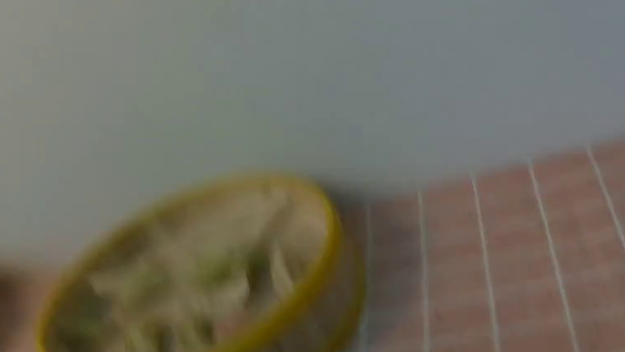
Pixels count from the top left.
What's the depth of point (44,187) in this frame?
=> About 28.9 in
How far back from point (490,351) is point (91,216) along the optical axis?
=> About 11.2 in
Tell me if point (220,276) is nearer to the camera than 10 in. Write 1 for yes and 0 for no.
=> 0
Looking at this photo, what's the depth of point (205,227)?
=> About 24.6 in
